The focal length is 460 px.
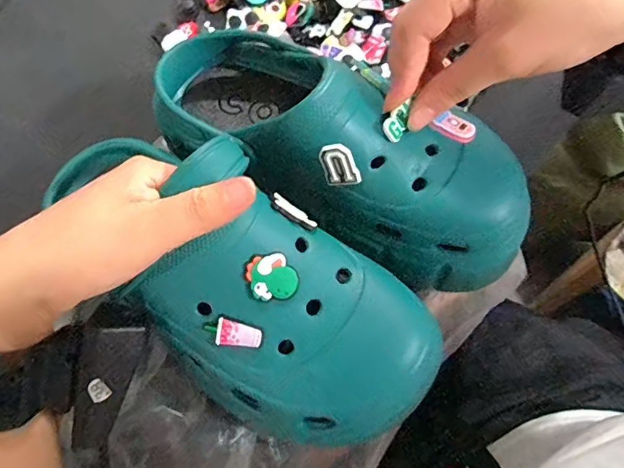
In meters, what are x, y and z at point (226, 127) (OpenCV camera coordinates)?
(-0.060, -0.074, 0.320)

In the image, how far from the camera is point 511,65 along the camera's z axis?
0.734 feet

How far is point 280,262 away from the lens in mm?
234

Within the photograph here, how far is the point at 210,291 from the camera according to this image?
0.773ft

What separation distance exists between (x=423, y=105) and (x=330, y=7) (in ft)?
0.706

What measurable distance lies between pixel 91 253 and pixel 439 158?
0.188 m

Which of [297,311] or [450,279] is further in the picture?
[450,279]

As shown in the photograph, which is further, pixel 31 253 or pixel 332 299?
pixel 332 299

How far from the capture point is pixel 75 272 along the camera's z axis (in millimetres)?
202

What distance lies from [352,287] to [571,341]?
443 mm

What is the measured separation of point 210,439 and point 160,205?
6.65 inches

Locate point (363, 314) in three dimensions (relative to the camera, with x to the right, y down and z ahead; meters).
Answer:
(0.027, 0.042, 0.241)

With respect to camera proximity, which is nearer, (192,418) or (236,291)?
(236,291)

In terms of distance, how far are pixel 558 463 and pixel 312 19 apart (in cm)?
39.1

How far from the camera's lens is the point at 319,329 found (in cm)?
23.6

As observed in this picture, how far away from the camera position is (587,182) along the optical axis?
87.8 cm

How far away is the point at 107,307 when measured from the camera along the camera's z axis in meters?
0.250

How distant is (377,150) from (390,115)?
2.0 cm

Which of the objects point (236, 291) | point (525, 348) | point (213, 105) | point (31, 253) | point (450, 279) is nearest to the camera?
point (31, 253)

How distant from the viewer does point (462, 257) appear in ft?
0.902

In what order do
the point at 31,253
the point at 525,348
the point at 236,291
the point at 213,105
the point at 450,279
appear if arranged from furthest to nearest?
the point at 525,348, the point at 213,105, the point at 450,279, the point at 236,291, the point at 31,253

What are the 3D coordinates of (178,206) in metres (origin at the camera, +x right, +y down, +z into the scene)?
(-0.059, -0.012, 0.205)

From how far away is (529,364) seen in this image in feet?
1.704
